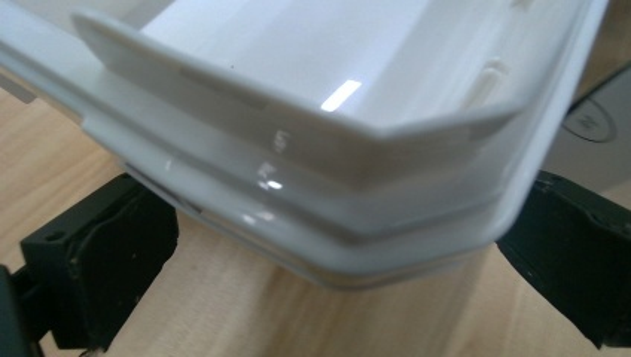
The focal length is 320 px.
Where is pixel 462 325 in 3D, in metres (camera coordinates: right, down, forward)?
(0.071, 0.071, 0.156)

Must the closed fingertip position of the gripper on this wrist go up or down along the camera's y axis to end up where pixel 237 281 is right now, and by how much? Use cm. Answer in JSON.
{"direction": "down", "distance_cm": 4.5}

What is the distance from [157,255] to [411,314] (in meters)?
0.127

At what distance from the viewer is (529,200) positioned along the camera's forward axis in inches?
2.92

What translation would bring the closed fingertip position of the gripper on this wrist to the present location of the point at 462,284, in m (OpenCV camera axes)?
(0.065, 0.046, 0.050)

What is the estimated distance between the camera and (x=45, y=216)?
0.571ft

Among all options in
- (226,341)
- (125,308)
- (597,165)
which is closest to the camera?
(125,308)

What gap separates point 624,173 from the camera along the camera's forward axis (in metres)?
0.186

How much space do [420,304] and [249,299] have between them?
85mm

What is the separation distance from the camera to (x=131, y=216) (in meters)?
0.068

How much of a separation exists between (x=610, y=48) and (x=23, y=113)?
395 millimetres

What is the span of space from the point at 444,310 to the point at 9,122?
0.273 metres

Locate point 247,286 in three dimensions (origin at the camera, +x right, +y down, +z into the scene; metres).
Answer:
(-0.034, 0.054, 0.162)

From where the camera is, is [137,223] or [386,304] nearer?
[137,223]

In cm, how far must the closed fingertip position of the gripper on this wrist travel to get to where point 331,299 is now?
7.0

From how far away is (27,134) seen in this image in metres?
0.194

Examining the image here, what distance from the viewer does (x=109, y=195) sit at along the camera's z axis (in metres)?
0.068

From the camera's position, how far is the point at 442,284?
0.163 m

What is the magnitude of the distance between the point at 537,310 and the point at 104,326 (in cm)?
18.2

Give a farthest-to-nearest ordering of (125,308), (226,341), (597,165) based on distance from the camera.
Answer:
(597,165), (226,341), (125,308)

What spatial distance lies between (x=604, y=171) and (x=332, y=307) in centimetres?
17.6

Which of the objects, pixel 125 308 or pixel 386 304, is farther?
pixel 386 304

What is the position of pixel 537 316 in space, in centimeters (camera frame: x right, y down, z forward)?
(10.9, 6.7, 15.7)

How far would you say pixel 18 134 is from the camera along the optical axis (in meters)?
0.194

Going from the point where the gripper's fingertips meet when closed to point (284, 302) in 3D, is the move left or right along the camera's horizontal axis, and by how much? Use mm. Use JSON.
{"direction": "left", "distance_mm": 25}

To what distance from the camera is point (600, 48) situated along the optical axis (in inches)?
8.95
